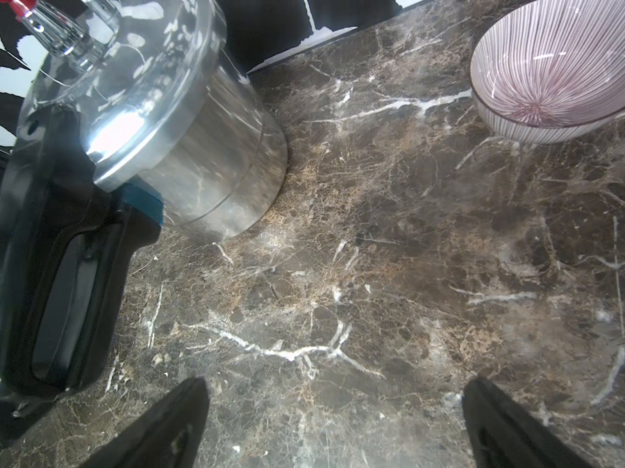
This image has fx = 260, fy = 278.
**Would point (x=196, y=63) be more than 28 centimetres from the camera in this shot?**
Nope.

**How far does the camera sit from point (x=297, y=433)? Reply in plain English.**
Its depth is about 21.6 centimetres.

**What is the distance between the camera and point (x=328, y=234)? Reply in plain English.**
25.5 centimetres from the camera.

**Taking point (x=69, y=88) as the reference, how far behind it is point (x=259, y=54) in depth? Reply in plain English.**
Point (x=259, y=54) is farther by 18.1 centimetres.

